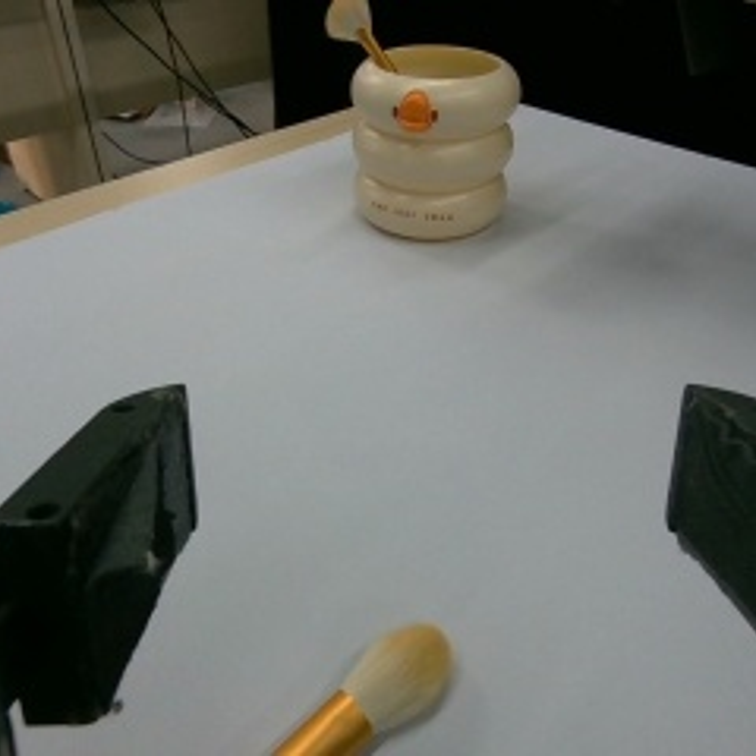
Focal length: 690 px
Input: To focus on the cup at pixel column 429, row 137 instead of the brush at pixel column 395, row 685, should a photographer set the lens farther or nearer?
Output: Farther.
Input: Suppose we store range-from-camera for the brush at pixel column 395, row 685 and the cup at pixel column 429, row 137. Which gets the maximum of the two ranges, the brush at pixel column 395, row 685 or the cup at pixel column 429, row 137?
Output: The cup.
Input: Turn the image a quarter turn counterclockwise. Which of the cup at pixel column 429, row 137 or the brush at pixel column 395, row 685 would then be further right?
Output: The brush.
